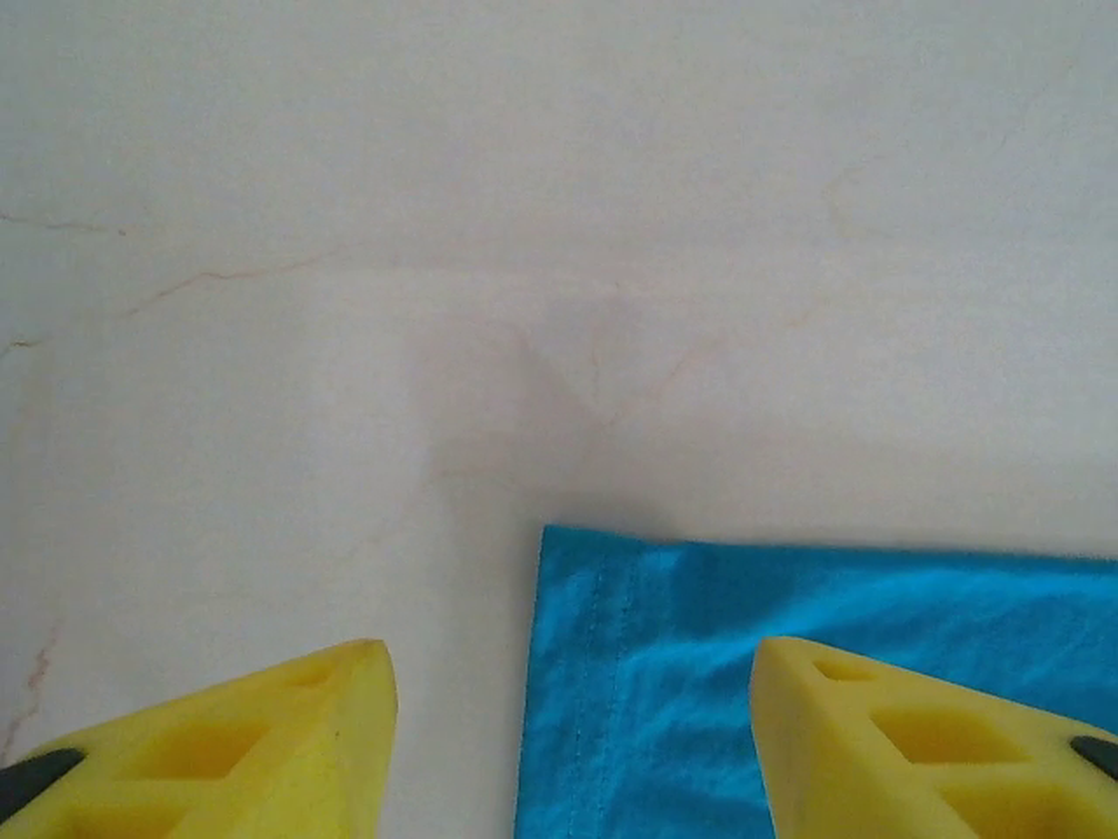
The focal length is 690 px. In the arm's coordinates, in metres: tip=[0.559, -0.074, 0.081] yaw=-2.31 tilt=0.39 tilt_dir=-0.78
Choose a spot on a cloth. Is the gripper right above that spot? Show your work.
Cloth: pixel (647, 630)
Where the gripper would land: (567, 566)
Offset right in the picture ≈ 0.017 m
Offset up in the picture ≈ -0.014 m
Picture right, in the arm's axes = (cos(yaw), sin(yaw)) = (cos(-2.31), sin(-2.31)) = (-0.674, -0.739)
Picture up, in the arm's axes = (-sin(yaw), cos(yaw)) = (0.739, -0.674)
Move = offset right × picture right + offset up × picture up = 0.017 × (-0.674, -0.739) + (-0.014) × (0.739, -0.674) = (-0.022, -0.003) m
Target = tip + move = (0.559, -0.074) + (-0.022, -0.003) = (0.537, -0.077) m
Distance to move = √((-0.022)² + (-0.003)²) = 0.022 m
Lined up (within 0.02 m)? 0.022 ≥ 0.02, so no
